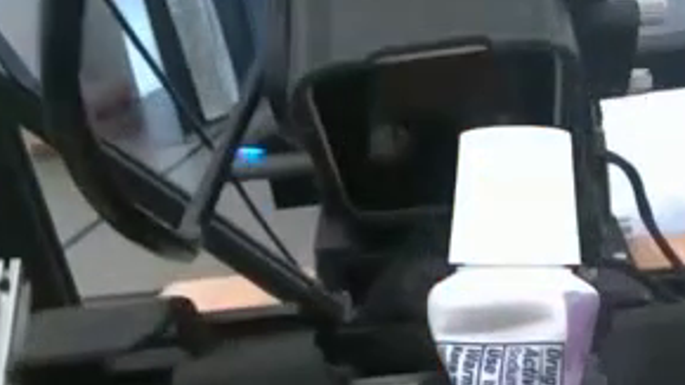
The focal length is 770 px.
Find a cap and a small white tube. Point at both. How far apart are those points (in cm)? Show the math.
Cap: pixel (516, 175), depth ≈ 9.7 cm
Small white tube: pixel (511, 310), depth ≈ 8.8 cm
Offset across the image ≈ 1.7 cm
Depth offset = 9.7 − 8.8 = 0.9 cm
Straight-line distance = √(offset across the image² + depth offset²) = √(1.7² + 0.9²) = 1.9 cm
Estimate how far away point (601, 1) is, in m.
0.14
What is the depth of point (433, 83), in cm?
13.1
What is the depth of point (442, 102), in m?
0.14
